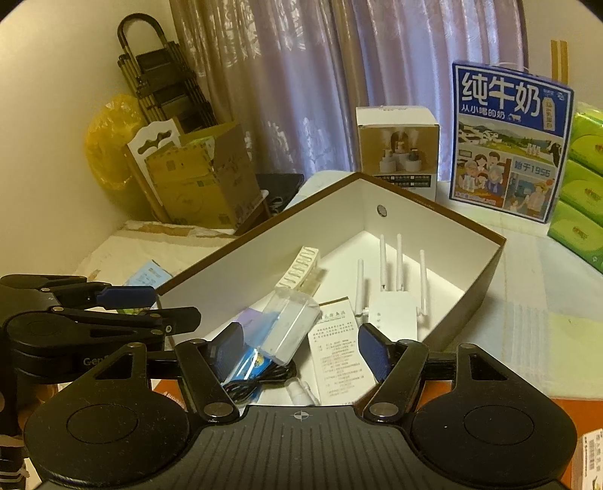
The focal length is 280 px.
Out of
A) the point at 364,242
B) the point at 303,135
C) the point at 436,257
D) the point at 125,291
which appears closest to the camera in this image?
the point at 125,291

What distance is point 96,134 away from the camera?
38.27 inches

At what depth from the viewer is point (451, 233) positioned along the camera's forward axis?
0.322m

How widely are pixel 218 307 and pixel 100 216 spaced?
1.334 m

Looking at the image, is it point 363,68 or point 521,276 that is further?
point 363,68

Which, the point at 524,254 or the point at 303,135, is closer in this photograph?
the point at 524,254

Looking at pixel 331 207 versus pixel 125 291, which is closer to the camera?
pixel 125 291

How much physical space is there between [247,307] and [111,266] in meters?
1.048

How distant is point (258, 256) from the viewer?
0.378m

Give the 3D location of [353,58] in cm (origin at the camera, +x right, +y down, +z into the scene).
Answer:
(22.9, -91.1, 102.0)

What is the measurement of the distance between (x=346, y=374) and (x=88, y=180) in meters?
1.529

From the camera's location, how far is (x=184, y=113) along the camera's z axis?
1.479m

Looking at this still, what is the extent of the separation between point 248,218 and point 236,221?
0.121 m

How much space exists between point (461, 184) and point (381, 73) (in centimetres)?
93.7

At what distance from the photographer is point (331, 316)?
0.332 meters

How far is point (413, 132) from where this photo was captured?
1.247 ft

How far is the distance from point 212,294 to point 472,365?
1.098 ft

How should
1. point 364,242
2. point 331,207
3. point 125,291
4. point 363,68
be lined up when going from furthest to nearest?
1. point 363,68
2. point 364,242
3. point 331,207
4. point 125,291

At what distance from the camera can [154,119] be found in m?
1.282

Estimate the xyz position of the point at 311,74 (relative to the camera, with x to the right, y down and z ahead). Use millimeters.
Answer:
(44, -960, 1227)

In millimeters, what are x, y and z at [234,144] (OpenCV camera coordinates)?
(-278, -476, 1068)

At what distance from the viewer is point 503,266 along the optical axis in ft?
1.201

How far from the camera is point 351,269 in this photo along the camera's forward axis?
0.428 meters
